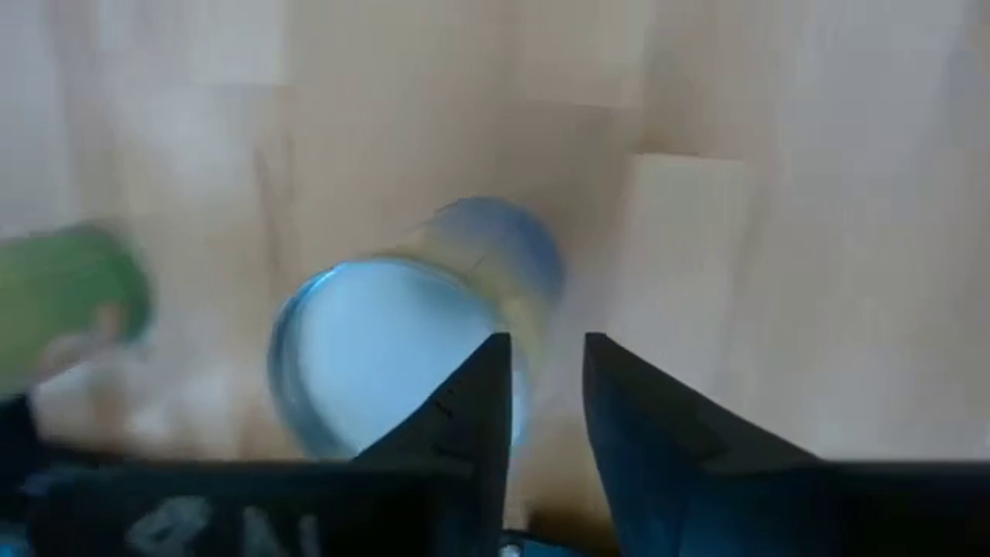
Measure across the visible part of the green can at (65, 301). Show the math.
Real size ≈ 6.0 cm
Edges: (51, 234), (79, 361)
Size in pixels = √((79 - 51)² + (361 - 234)²) = 130 px
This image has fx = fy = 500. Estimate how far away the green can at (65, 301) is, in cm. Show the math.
Distance = focal length · real size / size in pixels = 500 · 6.0 / 130 = 23.1 cm
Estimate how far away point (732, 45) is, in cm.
16.9
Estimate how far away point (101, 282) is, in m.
0.237
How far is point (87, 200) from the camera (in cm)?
24.5
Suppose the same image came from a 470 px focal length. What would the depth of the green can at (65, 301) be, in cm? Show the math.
Distance = focal length · real size / size in pixels = 470 · 6.0 / 130 = 21.7 cm
